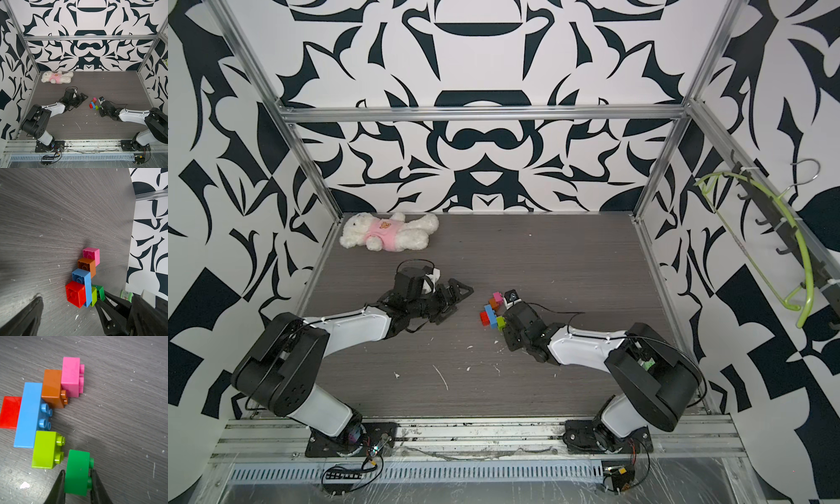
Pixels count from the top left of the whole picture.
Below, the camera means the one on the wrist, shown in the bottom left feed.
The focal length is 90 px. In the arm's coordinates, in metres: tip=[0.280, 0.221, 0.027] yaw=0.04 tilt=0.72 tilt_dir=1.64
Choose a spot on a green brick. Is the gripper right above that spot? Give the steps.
Green brick: pixel (77, 462)
Spot straight below the gripper: (81, 474)
Error right in the image ≈ -0.002 m
Error up in the image ≈ 0.013 m
Image right, in the arm's axes = (cos(yaw), sin(yaw)) = (cos(0.04), sin(0.04)) = (0.999, 0.040)
Image up, in the arm's axes = (-sin(yaw), cos(yaw)) = (-0.040, 0.999)
Move = error right · image right + error up · image up = -0.002 · (0.999, 0.040) + 0.013 · (-0.040, 0.999) = (-0.003, 0.013) m
Target = tip + move = (0.280, 0.221) + (-0.003, 0.013) = (0.277, 0.234) m
Length of the move = √((-0.003)² + 0.013²) = 0.013 m
Lined up (within 0.02 m)? 0.013 < 0.02, so yes
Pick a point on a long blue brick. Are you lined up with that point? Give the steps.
Long blue brick: pixel (28, 414)
Spot straight below the gripper: (81, 474)
Error right in the image ≈ -0.050 m
Error up in the image ≈ 0.052 m
Image right, in the arm's axes = (cos(yaw), sin(yaw)) = (cos(0.04), sin(0.04)) = (0.999, 0.040)
Image up, in the arm's axes = (-sin(yaw), cos(yaw)) = (-0.040, 0.999)
Move = error right · image right + error up · image up = -0.050 · (0.999, 0.040) + 0.052 · (-0.040, 0.999) = (-0.052, 0.050) m
Target = tip + move = (0.280, 0.221) + (-0.052, 0.050) = (0.228, 0.271) m
Length of the move = √((-0.052)² + 0.050²) = 0.072 m
Lined up (within 0.02 m)? 0.072 ≥ 0.02, so no
